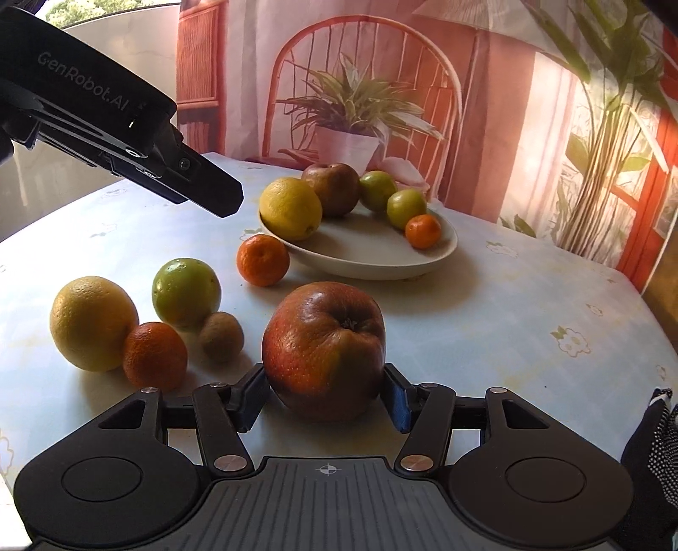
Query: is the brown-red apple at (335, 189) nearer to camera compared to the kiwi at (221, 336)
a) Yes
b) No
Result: b) No
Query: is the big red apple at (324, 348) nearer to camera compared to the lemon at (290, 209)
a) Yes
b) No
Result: a) Yes
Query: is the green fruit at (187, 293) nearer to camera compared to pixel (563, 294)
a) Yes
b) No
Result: a) Yes
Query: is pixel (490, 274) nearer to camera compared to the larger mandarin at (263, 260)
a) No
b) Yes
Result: a) No
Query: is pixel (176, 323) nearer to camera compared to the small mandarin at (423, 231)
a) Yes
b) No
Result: a) Yes
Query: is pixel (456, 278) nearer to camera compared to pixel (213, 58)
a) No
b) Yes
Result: b) Yes
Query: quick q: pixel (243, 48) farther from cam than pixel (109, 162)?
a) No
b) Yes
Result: b) Yes
